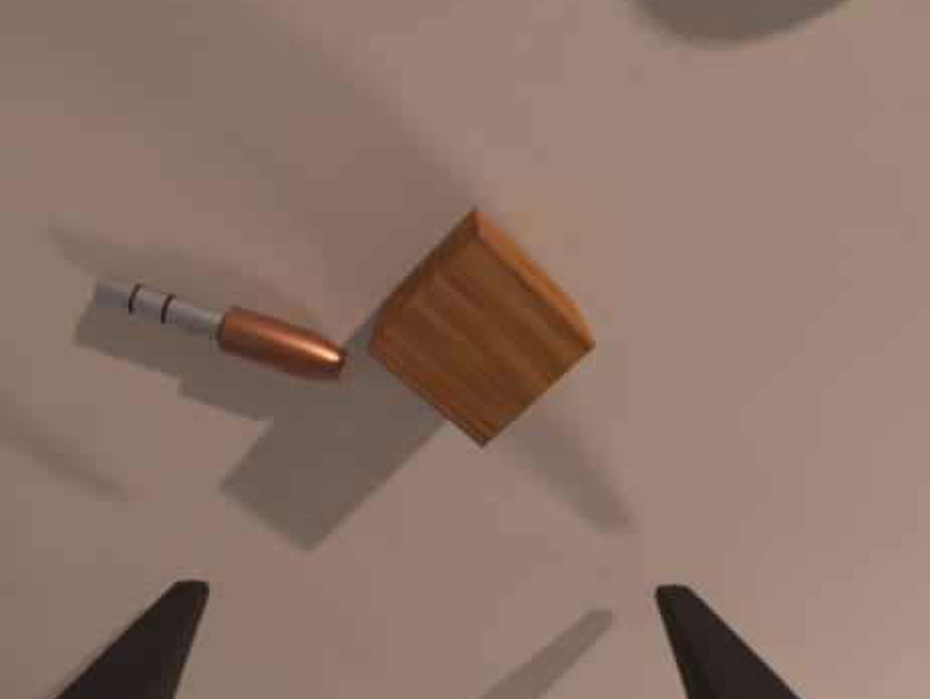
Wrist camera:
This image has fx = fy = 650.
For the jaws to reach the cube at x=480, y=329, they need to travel 8 mm right, 69 mm up and 16 mm back.
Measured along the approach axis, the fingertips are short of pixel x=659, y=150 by 9 mm.
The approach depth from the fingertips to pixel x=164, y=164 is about 12 mm.
